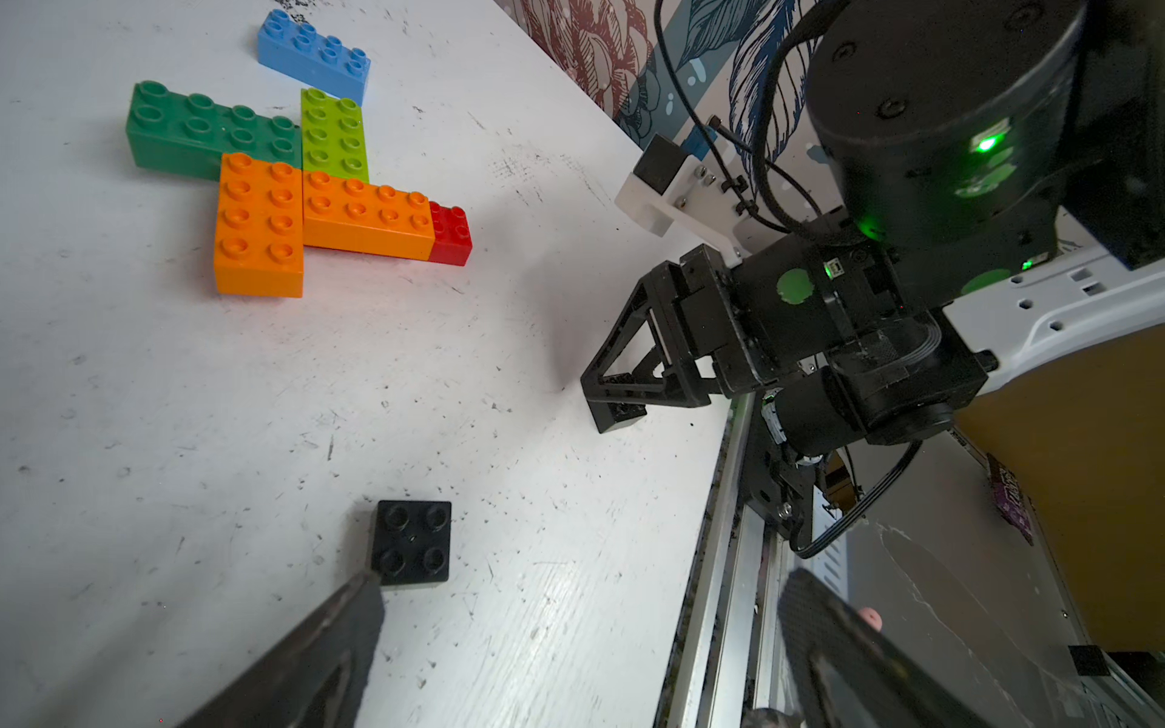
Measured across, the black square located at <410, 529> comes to 3.1cm.
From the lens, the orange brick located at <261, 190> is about 19.7cm away.
